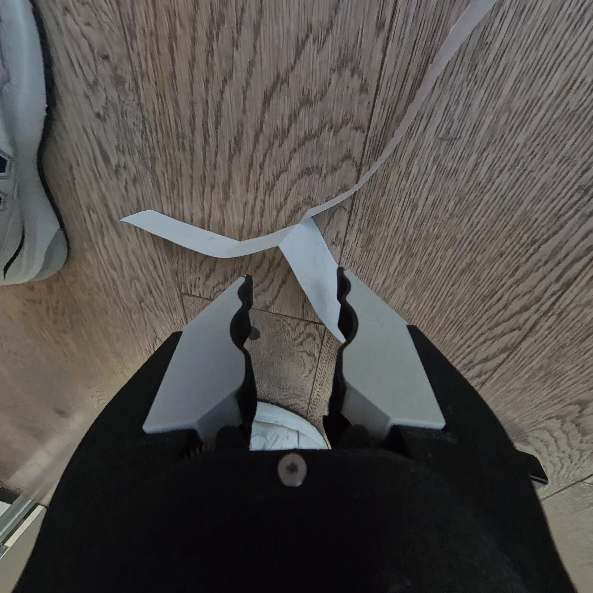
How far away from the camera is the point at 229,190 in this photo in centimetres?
20.3

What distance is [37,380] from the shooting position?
0.513 m

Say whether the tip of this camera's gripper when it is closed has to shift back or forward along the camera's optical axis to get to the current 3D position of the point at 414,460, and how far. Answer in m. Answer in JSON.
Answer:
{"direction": "back", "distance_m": 0.098}

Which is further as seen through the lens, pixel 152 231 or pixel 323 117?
pixel 152 231

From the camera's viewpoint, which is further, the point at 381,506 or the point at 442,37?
the point at 442,37

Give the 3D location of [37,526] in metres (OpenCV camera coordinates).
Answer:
(-1.988, 1.761, 1.908)

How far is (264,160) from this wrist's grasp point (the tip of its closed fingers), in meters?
0.096

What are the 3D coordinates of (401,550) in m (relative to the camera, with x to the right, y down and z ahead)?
(0.017, 0.041, 0.040)

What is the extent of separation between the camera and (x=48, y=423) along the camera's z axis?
0.660 meters

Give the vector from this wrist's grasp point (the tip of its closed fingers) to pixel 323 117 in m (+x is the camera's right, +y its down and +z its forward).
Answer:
(0.019, -0.104, 0.010)

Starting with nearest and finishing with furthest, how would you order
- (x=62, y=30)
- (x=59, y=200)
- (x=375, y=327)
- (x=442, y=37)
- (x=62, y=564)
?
1. (x=62, y=564)
2. (x=375, y=327)
3. (x=442, y=37)
4. (x=62, y=30)
5. (x=59, y=200)

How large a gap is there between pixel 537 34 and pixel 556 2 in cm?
1.1

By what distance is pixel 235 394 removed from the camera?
69 mm

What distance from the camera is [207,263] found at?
0.250m

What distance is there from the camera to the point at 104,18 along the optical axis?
6.28 inches

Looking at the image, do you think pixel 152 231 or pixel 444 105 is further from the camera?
pixel 152 231

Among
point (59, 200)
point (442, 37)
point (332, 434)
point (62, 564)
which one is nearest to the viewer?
point (62, 564)

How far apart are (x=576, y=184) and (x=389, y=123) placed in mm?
120

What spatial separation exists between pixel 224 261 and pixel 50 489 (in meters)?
1.868

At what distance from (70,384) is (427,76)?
2.275 ft

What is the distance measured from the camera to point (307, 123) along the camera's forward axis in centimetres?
16.7

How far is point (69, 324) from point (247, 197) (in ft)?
1.186

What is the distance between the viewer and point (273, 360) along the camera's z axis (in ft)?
1.019

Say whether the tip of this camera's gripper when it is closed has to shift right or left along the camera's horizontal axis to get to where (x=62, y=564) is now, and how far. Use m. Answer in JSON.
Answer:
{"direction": "left", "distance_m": 0.038}

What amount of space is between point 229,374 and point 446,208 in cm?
18.3

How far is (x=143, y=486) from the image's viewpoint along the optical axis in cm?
4.8

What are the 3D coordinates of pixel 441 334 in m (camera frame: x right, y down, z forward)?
(0.136, 0.035, 0.233)
